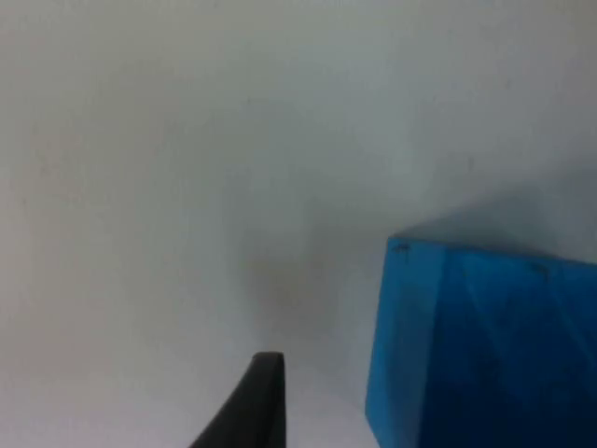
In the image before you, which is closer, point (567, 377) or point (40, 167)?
point (567, 377)

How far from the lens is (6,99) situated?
0.152 meters

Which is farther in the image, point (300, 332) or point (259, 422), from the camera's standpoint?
point (300, 332)

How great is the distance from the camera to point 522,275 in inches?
4.32

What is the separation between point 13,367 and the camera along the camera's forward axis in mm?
154

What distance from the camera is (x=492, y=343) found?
110mm

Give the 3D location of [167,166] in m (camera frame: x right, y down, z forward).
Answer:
(-0.036, -0.018, 0.155)

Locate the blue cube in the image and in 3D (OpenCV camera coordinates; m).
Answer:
[480, 346], at (0.034, 0.021, 0.110)

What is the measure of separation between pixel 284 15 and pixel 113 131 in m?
0.056

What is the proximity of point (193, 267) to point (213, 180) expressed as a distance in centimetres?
2.4

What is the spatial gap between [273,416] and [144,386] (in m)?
0.074

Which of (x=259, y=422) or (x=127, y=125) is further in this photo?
(x=127, y=125)

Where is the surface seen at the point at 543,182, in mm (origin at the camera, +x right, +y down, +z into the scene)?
(67, -15, 161)

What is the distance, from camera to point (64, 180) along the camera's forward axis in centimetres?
15.4

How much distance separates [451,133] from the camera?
0.159m

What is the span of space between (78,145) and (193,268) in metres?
0.045

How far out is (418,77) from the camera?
15.8 centimetres

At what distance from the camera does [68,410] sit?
155 millimetres
